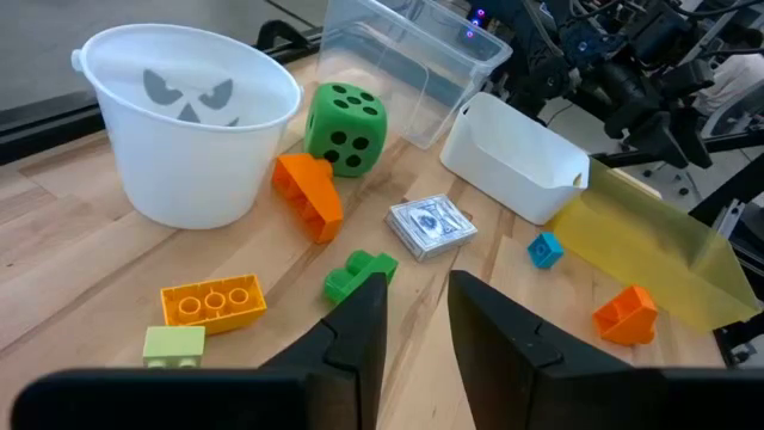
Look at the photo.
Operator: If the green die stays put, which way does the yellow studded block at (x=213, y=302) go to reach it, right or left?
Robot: Right
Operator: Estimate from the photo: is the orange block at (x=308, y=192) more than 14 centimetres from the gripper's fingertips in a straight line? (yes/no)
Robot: Yes
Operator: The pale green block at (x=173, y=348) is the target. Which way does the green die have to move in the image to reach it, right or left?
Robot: Left
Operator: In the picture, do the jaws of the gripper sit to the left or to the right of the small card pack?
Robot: Left
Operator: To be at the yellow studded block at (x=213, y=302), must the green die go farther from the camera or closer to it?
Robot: Closer
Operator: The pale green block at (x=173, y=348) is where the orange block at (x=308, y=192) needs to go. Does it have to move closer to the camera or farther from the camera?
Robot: Closer
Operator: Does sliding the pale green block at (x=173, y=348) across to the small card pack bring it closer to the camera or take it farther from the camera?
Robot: Farther
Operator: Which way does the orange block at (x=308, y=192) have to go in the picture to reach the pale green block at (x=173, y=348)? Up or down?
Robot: Down
